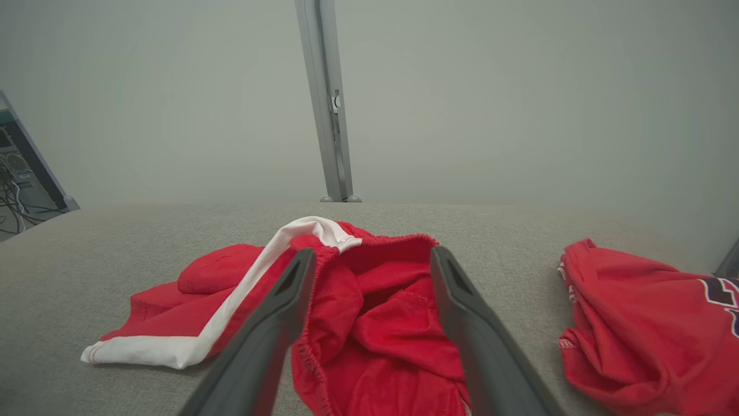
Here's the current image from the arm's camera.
Looking at the surface at (61, 400) and the surface at (300, 129), the one further back is the surface at (300, 129).
Looking at the surface at (261, 50) and the lettered garment at (635, 323), the one further back is the surface at (261, 50).
Looking at the surface at (332, 42) and the surface at (93, 119), the one further back is the surface at (93, 119).
